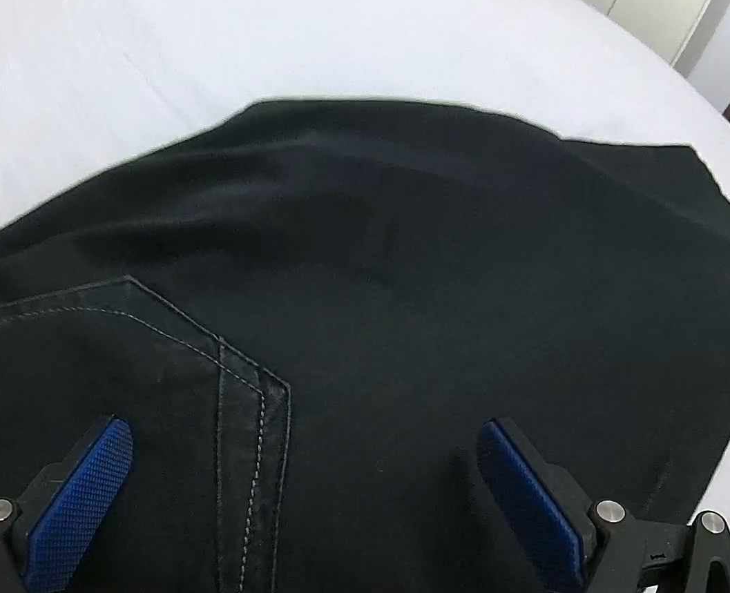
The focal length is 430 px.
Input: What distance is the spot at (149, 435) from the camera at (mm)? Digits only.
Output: 107
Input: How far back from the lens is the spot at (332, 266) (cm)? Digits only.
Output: 15.1
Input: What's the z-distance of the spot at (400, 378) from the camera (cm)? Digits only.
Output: 13.5
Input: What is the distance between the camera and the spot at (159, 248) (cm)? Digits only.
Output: 13.4
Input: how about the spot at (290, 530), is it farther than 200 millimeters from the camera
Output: No
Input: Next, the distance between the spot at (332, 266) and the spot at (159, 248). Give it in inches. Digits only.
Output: 2.4
